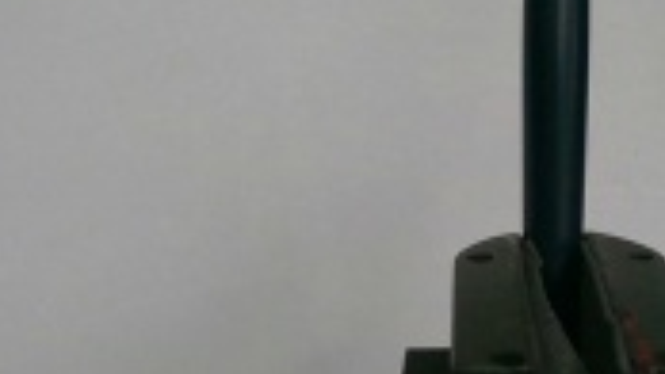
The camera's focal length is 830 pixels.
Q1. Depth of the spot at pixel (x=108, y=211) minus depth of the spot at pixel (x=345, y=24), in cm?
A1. Roughly -3.7cm.

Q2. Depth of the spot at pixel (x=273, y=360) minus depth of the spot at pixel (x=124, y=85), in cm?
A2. Roughly -4.3cm.

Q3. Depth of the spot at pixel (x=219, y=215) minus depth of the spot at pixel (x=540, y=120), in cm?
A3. Roughly 11.3cm.

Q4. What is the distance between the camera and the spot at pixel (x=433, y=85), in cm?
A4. Roughly 22.9cm.

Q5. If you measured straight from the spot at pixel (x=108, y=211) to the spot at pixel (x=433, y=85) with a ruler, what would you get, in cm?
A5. Roughly 9.0cm.

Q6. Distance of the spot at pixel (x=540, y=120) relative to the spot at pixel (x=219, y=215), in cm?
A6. Roughly 12.4cm.

